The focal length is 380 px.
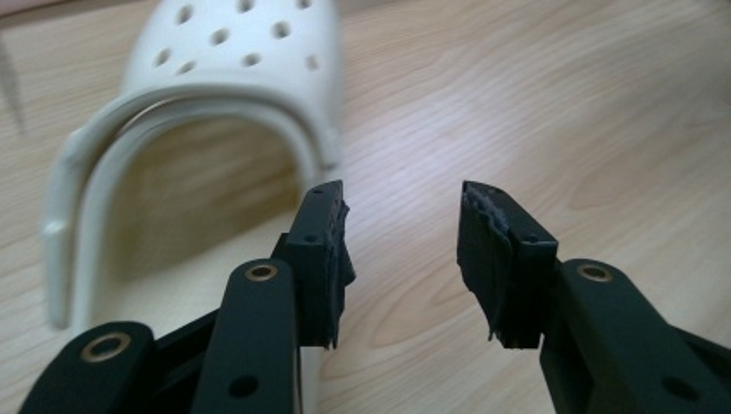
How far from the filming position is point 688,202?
0.245 m

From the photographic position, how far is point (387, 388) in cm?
17.9

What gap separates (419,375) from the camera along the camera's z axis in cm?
18.3

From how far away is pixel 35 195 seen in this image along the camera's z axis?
0.183 metres

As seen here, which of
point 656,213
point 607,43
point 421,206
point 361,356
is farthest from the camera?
point 607,43

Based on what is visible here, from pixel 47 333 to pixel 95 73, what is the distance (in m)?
0.140

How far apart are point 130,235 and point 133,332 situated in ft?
0.485

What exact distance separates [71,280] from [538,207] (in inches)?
9.88

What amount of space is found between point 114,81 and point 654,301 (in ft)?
1.101

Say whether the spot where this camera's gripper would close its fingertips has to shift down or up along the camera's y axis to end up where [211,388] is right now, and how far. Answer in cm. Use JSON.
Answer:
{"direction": "down", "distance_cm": 1.6}

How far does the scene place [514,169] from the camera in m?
0.232

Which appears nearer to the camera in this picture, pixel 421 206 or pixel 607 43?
pixel 421 206

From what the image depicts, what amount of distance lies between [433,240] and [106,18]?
9.26 inches

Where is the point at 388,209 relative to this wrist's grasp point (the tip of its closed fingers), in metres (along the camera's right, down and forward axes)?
(0.003, -0.006, 0.097)

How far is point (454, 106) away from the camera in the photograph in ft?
0.791

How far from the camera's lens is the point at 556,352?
0.236 feet

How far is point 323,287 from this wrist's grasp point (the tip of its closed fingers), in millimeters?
41

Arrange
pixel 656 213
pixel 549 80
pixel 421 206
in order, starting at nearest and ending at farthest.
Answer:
1. pixel 421 206
2. pixel 656 213
3. pixel 549 80

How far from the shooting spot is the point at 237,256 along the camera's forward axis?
0.189 metres

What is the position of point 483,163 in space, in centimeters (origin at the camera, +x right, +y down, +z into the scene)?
(7.3, -2.7, 23.0)

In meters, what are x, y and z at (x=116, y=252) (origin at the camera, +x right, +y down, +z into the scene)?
(-0.121, 0.022, 0.180)

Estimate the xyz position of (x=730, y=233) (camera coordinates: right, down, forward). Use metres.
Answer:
(0.237, 0.017, 0.241)

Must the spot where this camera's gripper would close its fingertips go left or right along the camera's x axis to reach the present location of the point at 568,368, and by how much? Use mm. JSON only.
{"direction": "right", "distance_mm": 28}

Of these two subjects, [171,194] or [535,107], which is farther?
[535,107]

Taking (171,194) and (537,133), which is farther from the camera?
(537,133)

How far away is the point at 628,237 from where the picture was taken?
22.9 cm

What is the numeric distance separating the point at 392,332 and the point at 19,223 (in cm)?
18.7
